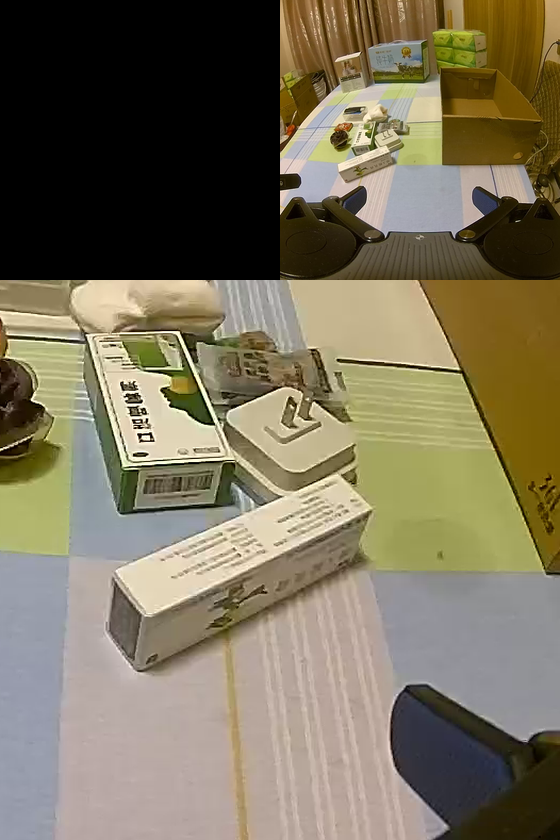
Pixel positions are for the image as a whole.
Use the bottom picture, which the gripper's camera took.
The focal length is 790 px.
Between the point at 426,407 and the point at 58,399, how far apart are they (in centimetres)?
22.8

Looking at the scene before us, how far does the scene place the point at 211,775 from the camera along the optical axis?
302 millimetres

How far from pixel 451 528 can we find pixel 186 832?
222 millimetres

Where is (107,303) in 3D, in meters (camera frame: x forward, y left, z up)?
(0.448, 0.100, 0.152)

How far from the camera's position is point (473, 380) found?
20.07 inches

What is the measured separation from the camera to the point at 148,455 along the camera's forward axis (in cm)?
36.5

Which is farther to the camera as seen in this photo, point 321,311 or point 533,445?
point 321,311

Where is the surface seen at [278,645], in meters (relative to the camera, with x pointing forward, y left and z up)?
(0.349, 0.000, -0.037)

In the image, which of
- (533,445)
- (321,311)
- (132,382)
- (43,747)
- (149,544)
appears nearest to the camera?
(43,747)

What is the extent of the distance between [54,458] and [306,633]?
155 mm

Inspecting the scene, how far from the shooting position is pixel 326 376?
0.459 meters

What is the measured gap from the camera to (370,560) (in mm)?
396

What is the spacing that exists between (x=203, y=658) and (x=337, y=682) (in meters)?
0.059

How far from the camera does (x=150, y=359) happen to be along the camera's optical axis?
0.415m

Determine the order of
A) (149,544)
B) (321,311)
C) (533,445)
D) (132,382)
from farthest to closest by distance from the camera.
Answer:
(321,311), (533,445), (132,382), (149,544)

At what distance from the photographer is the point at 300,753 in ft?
1.040

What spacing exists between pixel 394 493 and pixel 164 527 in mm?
132

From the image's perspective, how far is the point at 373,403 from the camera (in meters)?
0.483

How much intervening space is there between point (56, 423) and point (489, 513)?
24.5 cm

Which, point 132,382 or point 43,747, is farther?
point 132,382

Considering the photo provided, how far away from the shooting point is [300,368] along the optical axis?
1.485 ft

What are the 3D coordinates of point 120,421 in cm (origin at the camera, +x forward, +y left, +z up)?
(37.6, 7.7, 6.7)

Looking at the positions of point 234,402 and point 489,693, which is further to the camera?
point 234,402
